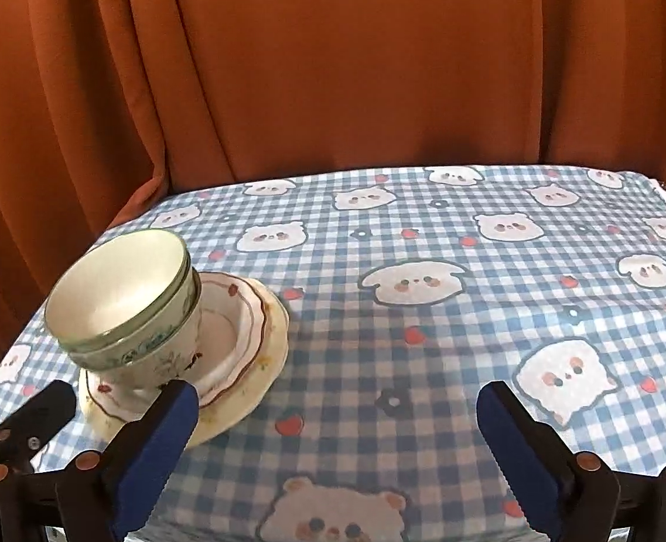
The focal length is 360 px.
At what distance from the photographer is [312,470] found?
0.237 m

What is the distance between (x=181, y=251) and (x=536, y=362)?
31.6 centimetres

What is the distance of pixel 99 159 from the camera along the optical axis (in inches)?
24.48

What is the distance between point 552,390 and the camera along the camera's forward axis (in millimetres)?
259

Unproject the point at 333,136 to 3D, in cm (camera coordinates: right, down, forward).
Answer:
(0.0, -24.6, 63.2)

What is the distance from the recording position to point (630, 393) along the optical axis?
23.4cm

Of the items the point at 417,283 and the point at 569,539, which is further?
the point at 417,283

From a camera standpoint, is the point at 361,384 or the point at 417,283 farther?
the point at 417,283

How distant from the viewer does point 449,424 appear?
25.4 centimetres

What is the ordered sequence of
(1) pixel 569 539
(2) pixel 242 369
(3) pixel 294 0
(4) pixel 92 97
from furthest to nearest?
1. (4) pixel 92 97
2. (3) pixel 294 0
3. (2) pixel 242 369
4. (1) pixel 569 539

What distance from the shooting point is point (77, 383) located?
317 millimetres

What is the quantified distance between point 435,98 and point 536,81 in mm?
198

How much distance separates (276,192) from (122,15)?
1.485 feet

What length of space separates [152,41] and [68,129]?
0.251 meters

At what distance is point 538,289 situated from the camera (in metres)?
0.363

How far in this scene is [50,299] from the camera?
22.2 centimetres

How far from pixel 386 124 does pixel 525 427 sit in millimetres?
616

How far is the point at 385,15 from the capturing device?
1.578 feet

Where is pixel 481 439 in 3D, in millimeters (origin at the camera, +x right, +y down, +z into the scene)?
(114, 128, 239)

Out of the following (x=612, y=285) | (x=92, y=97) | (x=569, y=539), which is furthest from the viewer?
(x=92, y=97)

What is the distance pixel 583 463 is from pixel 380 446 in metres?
0.206

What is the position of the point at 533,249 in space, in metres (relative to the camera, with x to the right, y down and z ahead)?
(0.265, -0.031, 0.424)

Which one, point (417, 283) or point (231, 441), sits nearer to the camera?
point (231, 441)
